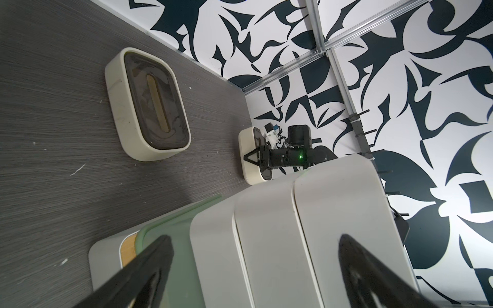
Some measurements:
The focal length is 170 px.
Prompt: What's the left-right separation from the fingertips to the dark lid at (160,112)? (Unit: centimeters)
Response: left 18.1 centimeters

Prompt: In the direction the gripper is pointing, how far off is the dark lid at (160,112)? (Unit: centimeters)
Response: 27.3 centimeters

